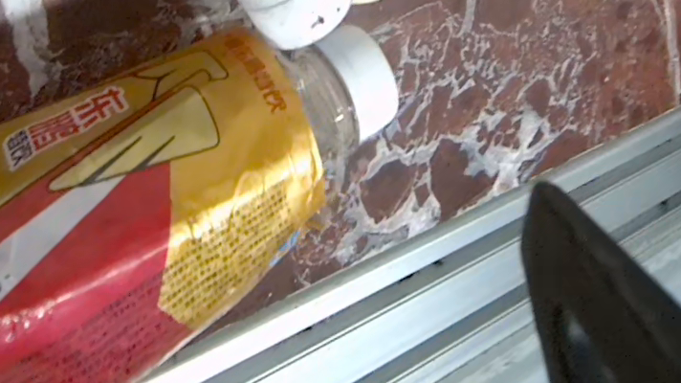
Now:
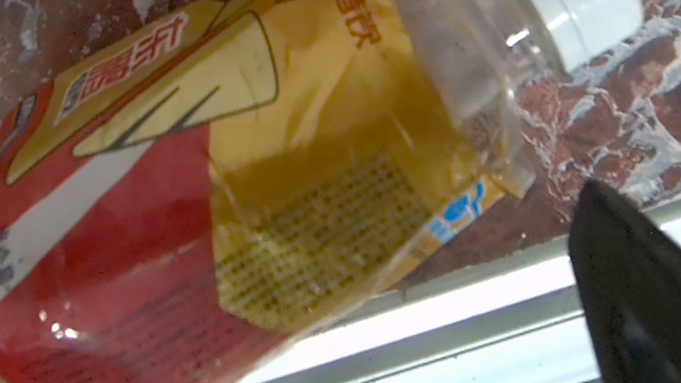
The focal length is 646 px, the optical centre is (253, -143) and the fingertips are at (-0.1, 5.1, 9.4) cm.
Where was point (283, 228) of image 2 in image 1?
[214, 238]
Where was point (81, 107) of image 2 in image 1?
[42, 155]
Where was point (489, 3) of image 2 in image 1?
[325, 95]
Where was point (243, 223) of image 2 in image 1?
[190, 235]
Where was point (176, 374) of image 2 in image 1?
[111, 369]
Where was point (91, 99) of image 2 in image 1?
[51, 148]
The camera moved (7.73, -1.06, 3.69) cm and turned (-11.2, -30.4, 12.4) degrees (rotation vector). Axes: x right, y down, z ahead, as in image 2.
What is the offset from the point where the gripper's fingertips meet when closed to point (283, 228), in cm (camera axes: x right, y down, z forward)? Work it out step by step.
Same point in image 1: (214, 238)
Lens distortion: small
Corrected for the turn = (214, 238) rotated by (11.2, 30.4, -12.4) degrees = (645, 85)
Parallax in x = 645 − 283 = 362 px
Pixels from centre = 645 − 253 = 392 px
Depth = (focal length × move right − pixels from centre × move ahead) / parallax = (646 × 7.73 − 392 × 3.69) / 362 = (4993.58 − 1446.48) / 362 = 3547.1 / 362 = 9.8 cm
Right of the camera ≈ 0.5 cm
Down from the camera ≈ 5.2 cm
From the fingertips = (right, down, depth) − fingertips = (0.5, 5.2, 9.8) − (-0.1, 5.1, 9.4) = (0.6, 0.1, 0.4) cm
If I closed now, would that point be between the fingertips? yes
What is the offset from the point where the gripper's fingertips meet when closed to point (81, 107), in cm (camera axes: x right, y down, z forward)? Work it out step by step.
Same point in image 1: (42, 155)
Lens distortion: small
Corrected for the turn = (42, 155) rotated by (11.2, 30.4, -12.4) degrees = (446, 9)
Parallax in x = 446 − 81 = 365 px
Pixels from centre = 446 − 253 = 193 px
Depth = (focal length × move right − pixels from centre × move ahead) / parallax = (646 × 7.73 − 193 × 3.69) / 365 = (4993.58 − 712.17) / 365 = 4281.41 / 365 = 11.7 cm
Right of the camera ≈ -3.1 cm
Down from the camera ≈ 4.2 cm
From the fingertips = (right, down, depth) − fingertips = (-3.1, 4.2, 11.7) − (-0.1, 5.1, 9.4) = (-3.0, -0.9, 2.3) cm
If I closed now, would that point be between the fingertips? no
